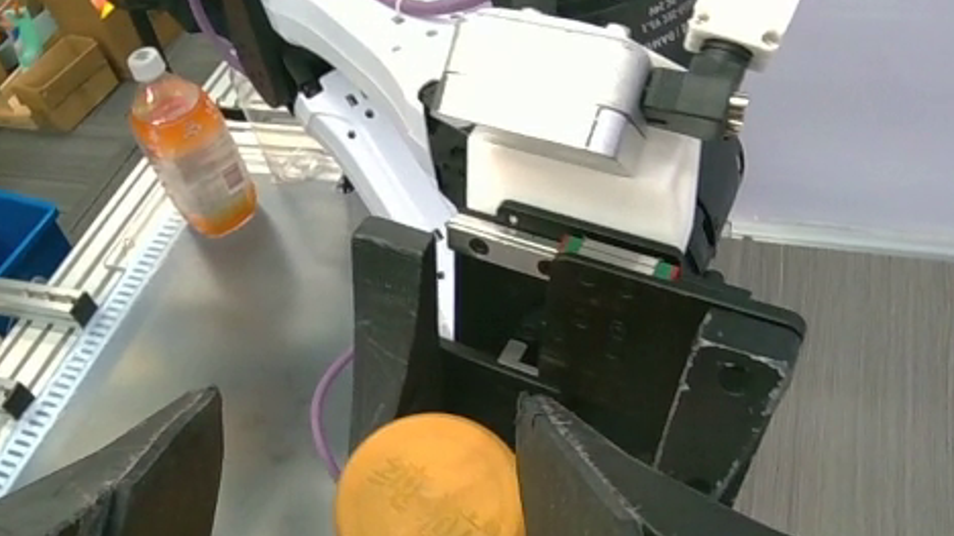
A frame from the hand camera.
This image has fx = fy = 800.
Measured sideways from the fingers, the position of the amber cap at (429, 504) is 12 millimeters to the right.
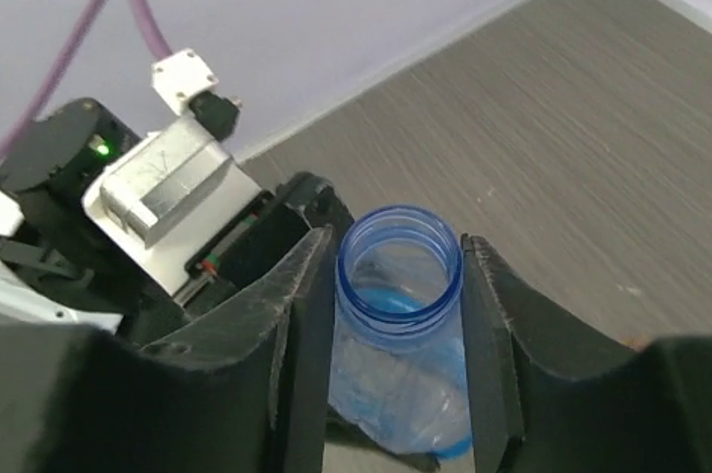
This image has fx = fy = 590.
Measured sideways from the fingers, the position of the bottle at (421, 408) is 6 millimeters to the right.
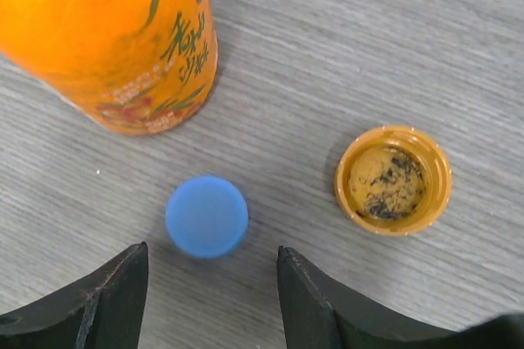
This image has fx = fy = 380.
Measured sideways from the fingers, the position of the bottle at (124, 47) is 20 millimeters to the left.
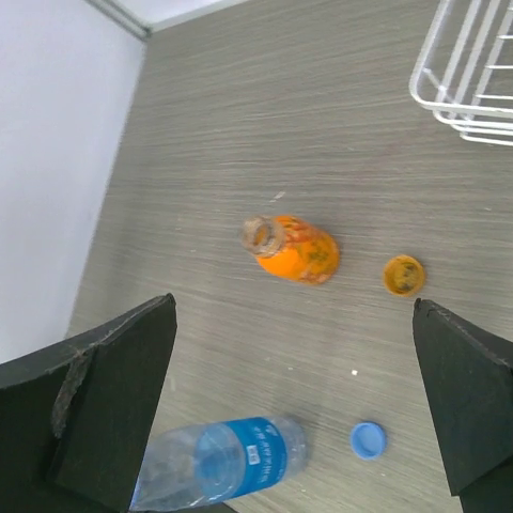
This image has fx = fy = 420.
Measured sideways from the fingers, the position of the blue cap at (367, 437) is 69 millimeters to the right.
